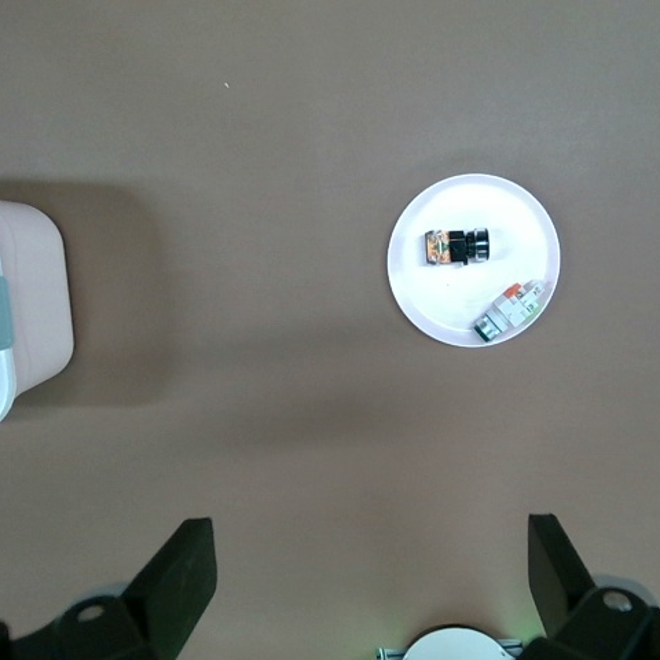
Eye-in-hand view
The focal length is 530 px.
the move, not forward, that aims the claw at the white plate at (444, 299), in centimetres? Reply in plain English.
The sideways and vertical offset from the gripper's axis to the white plate at (444, 299) is 5.8 cm right and 4.6 cm up.
How much more forward travel do the fingers need to be level with the white plate at (444, 299), in centimetres? Reply in plain English.
The white plate at (444, 299) lies ahead of the gripper tips, along the gripper axis, by 43.8 cm.
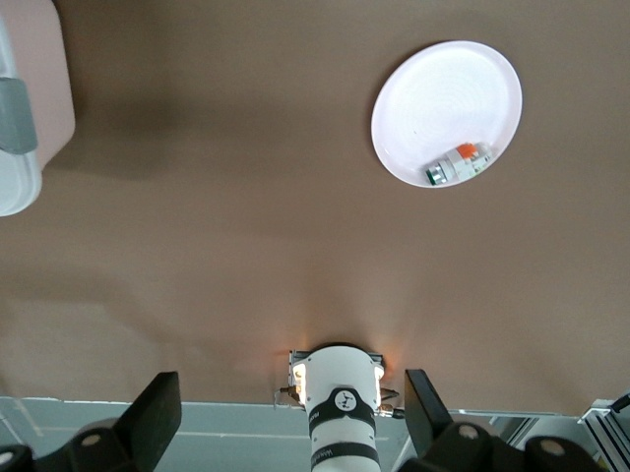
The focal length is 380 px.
the move, not forward, that aims the claw at the white plate at (454, 95), in centimetres? Reply in plain English.
The sideways and vertical offset from the gripper's axis to the white plate at (454, 95) is 18.4 cm right and 19.9 cm up.
How much more forward travel do the fingers need to be level with the white plate at (454, 95), in centimetres? Reply in plain English.
The white plate at (454, 95) lies ahead of the gripper tips, along the gripper axis, by 33.1 cm.
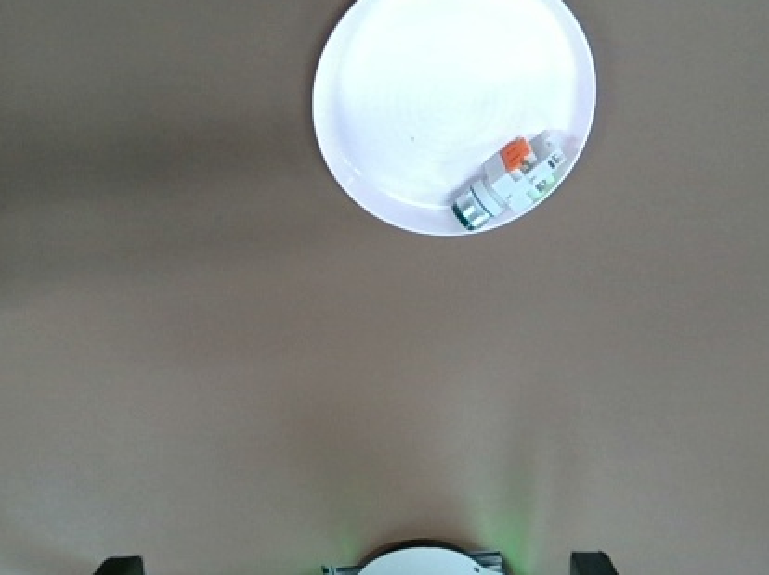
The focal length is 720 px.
the move, not forward, that aims the claw at the white plate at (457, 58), in centimetres? Reply in plain English.
The sideways and vertical offset from the gripper's axis to the white plate is 4.8 cm right and 18.3 cm up.
How much more forward travel do the fingers need to be level with the white plate, in centimetres? Reply in plain English.
The white plate lies ahead of the gripper tips, along the gripper axis, by 32.5 cm.
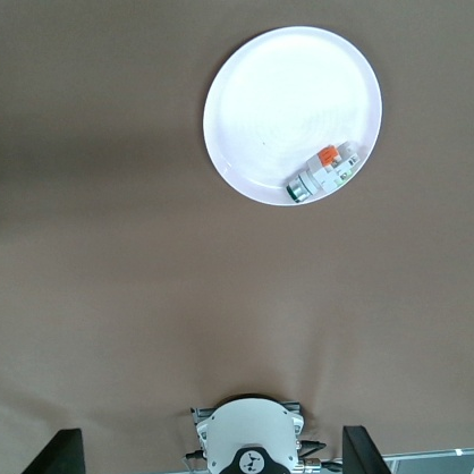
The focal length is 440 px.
the move, not forward, that aims the claw at the white plate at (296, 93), in centimetres? Reply in plain English.
The sideways and vertical offset from the gripper's axis to the white plate is 7.0 cm right and 21.1 cm up.
How much more forward travel do the fingers need to be level with the white plate, in centimetres? Reply in plain English.
The white plate lies ahead of the gripper tips, along the gripper axis, by 31.2 cm.
